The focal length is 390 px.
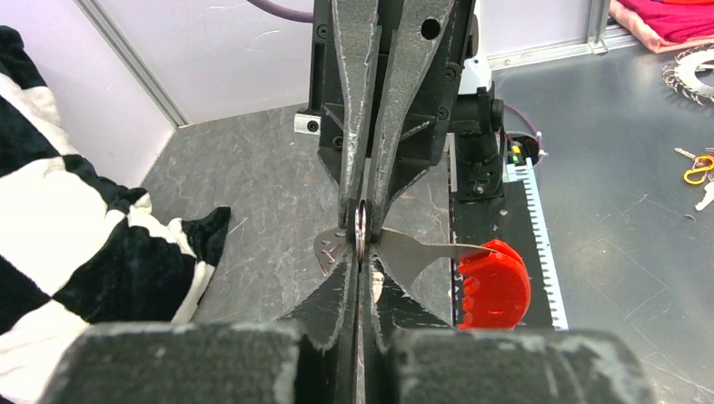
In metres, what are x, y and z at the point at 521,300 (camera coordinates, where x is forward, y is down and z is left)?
(0.162, 0.041, -0.069)

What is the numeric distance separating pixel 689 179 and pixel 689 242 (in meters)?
0.106

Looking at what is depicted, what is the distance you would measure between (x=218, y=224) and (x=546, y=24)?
74.8 cm

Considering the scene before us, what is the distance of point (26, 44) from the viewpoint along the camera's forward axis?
743 mm

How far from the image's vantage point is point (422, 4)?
14.9 centimetres

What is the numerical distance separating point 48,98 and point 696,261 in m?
0.965

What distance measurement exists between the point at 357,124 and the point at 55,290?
520 millimetres

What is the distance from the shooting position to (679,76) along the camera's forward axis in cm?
63.2

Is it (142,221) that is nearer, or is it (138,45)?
(142,221)

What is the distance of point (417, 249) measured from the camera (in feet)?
0.529

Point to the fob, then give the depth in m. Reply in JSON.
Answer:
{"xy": [494, 285], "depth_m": 0.158}

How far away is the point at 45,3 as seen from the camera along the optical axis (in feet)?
2.560

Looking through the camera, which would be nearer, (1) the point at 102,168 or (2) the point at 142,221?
(2) the point at 142,221

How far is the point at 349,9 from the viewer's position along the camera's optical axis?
0.496ft

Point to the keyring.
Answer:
[361, 230]

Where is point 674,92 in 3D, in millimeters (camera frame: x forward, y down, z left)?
(627, -180, -521)

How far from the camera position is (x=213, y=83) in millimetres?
983

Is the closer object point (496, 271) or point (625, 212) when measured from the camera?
point (496, 271)

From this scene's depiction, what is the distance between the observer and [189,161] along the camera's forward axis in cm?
92.5
